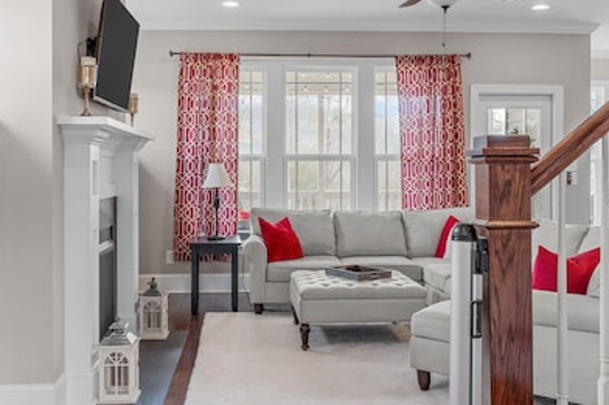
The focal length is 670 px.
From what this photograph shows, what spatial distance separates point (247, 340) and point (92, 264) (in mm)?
1639

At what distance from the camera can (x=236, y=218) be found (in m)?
6.80

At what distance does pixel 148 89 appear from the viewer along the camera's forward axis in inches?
264

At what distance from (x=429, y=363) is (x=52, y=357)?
77.1 inches

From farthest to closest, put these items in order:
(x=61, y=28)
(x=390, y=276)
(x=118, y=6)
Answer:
(x=390, y=276), (x=118, y=6), (x=61, y=28)

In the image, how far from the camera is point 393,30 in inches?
275

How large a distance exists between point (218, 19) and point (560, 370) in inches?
216

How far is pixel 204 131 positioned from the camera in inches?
264

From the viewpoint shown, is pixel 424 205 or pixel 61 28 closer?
pixel 61 28

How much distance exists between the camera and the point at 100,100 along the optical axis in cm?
398

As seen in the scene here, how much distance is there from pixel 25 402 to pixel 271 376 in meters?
1.40

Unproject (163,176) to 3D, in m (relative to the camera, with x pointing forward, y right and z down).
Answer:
(6.77, -1.43, -0.27)

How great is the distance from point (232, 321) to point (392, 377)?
1810 mm

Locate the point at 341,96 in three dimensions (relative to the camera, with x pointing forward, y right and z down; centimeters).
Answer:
(704, 38, -111)

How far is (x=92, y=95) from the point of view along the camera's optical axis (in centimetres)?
391

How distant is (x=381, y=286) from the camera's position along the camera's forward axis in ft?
15.2

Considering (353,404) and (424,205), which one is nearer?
(353,404)

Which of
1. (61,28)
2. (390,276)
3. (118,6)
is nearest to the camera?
(61,28)

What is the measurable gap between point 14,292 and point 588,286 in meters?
2.89

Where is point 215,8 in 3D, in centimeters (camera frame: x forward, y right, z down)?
(617, -84, -182)

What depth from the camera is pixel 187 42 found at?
265 inches

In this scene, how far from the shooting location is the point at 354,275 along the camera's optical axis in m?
4.82
